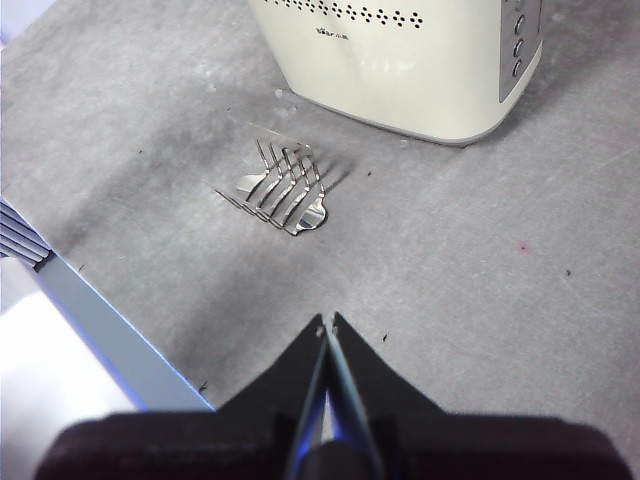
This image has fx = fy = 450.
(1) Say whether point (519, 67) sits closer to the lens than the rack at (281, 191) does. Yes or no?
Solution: yes
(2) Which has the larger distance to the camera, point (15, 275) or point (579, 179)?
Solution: Farther: point (15, 275)
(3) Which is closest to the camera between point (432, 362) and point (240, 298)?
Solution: The closer one is point (432, 362).
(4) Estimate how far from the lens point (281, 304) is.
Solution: It's 15.8 inches away.
